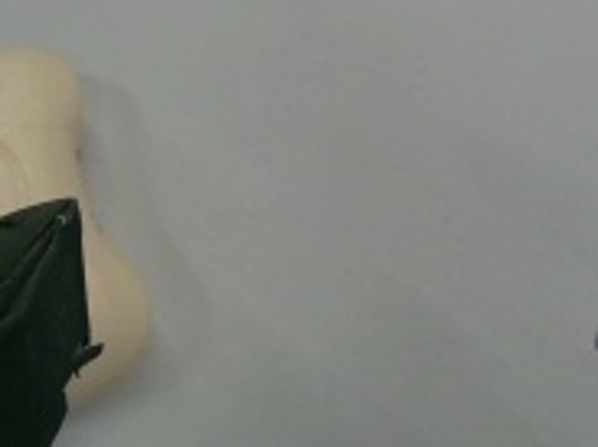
If I'm looking through this camera, how far away is pixel 223,8 (centimetres)? Number only. Answer: 21.5
Depth estimate for pixel 138,409, please. Give it in centimetres. Number only. Answer: 16.7
Would pixel 302,135 be more than 35 centimeters from the camera in this shot? True or false? Answer: False.
Tell me the distance from the viewpoint to pixel 576,243. Give it in centimetres. Number only. Answer: 18.9
Is pixel 109,17 out past 40 centimeters from the camera? True or false? Answer: False.
How far off is pixel 370,181 from whoever took this picture (centimetres)? Number only. Answer: 19.4
What's the camera depth reading for pixel 223,17 (centimetres)? Number only. Answer: 21.4
